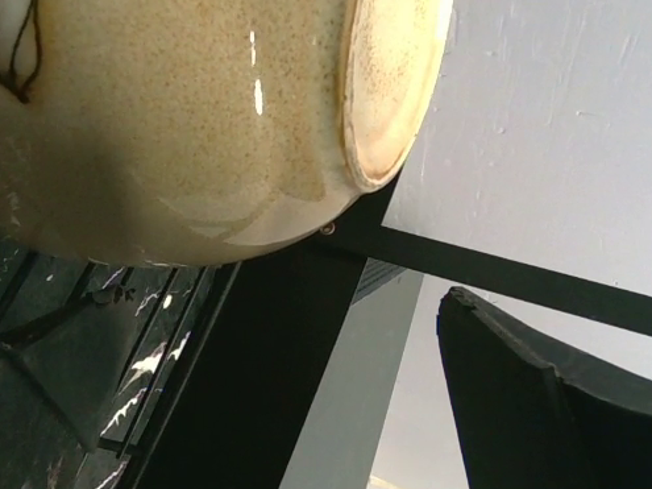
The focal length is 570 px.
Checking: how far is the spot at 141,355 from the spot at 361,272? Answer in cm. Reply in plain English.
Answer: I get 8.8 centimeters.
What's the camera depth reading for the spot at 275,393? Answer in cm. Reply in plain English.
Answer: The spot at 275,393 sits about 19.6 centimeters away.
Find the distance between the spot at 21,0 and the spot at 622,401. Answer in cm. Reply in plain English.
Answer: I'd say 9.2 centimeters.
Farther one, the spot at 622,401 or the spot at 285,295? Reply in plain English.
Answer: Probably the spot at 285,295.
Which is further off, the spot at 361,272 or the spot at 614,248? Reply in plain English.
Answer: The spot at 614,248 is further away.
